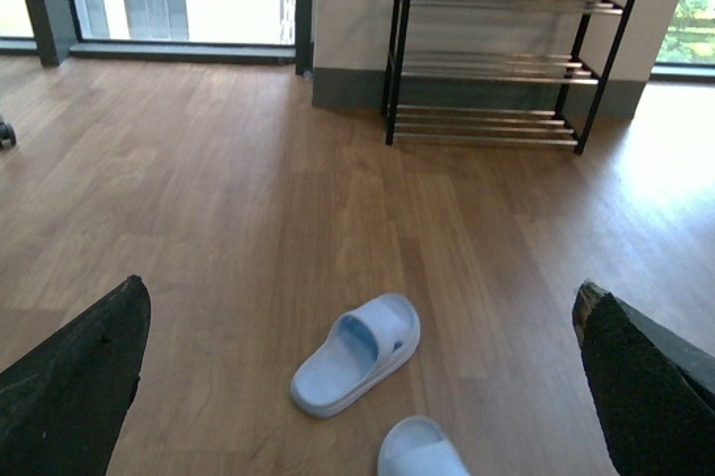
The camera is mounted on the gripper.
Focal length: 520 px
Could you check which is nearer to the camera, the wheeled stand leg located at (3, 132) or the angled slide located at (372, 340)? the angled slide
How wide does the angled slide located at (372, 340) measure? ~9.5 centimeters
